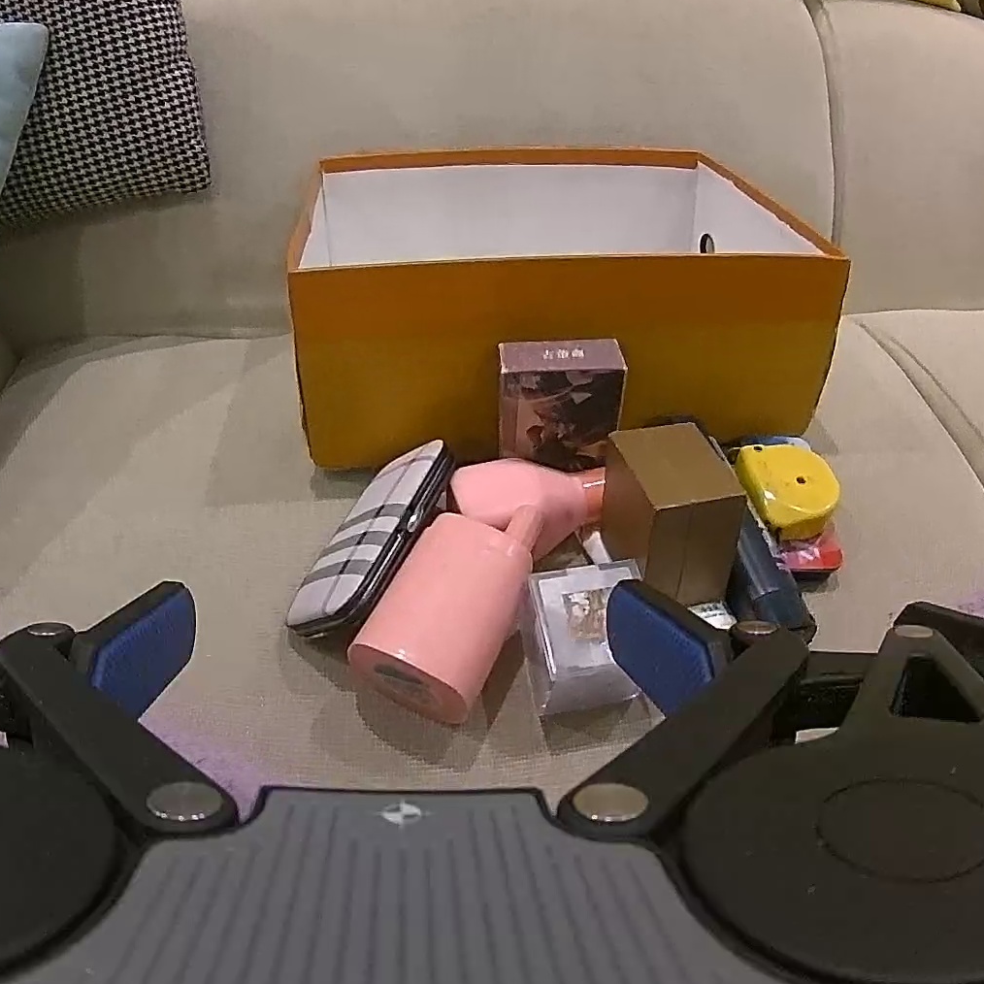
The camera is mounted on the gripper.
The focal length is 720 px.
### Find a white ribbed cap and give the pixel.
This image doesn't seem to have a white ribbed cap in it.

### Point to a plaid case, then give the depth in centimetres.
(369, 538), 29.4 cm

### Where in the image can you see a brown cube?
(679, 513)

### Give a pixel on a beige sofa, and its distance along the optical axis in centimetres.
(126, 450), 42.2 cm

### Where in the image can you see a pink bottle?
(442, 625)

